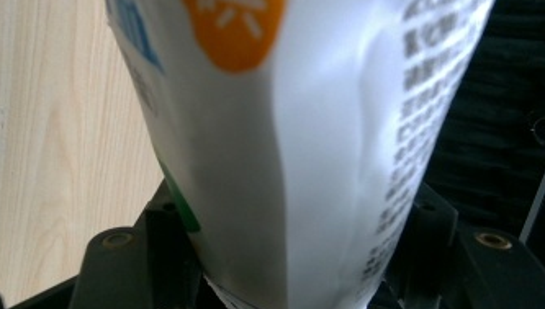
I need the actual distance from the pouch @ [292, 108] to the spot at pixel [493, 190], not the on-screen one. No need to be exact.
252 cm
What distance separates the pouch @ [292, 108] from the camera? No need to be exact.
5 cm
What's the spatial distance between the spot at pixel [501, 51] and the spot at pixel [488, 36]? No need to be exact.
11 cm
